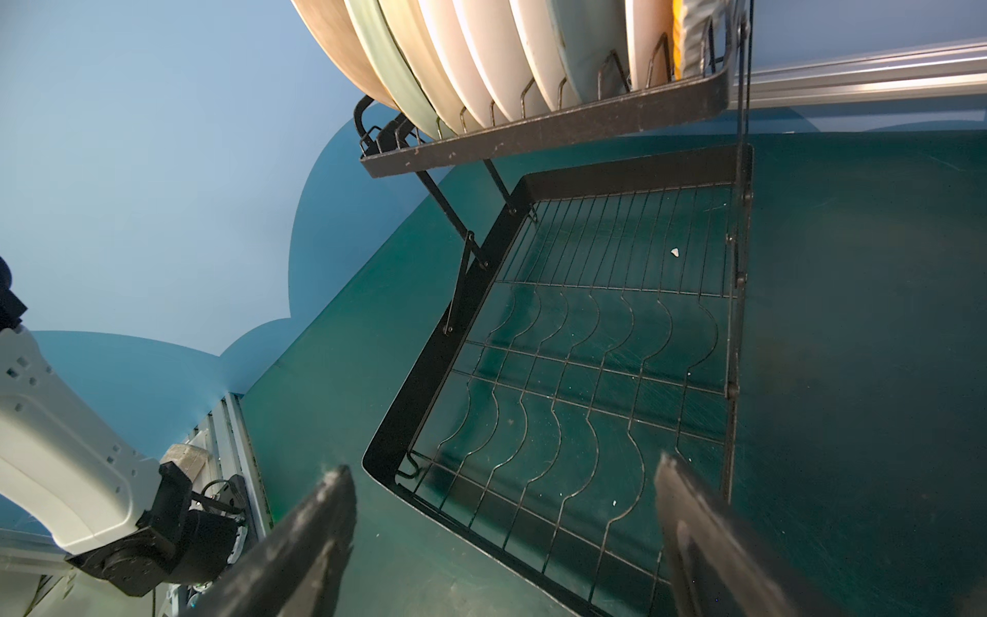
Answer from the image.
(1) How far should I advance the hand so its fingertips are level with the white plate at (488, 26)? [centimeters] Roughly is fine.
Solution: 14
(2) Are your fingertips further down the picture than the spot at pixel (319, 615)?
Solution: no
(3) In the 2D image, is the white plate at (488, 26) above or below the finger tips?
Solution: above
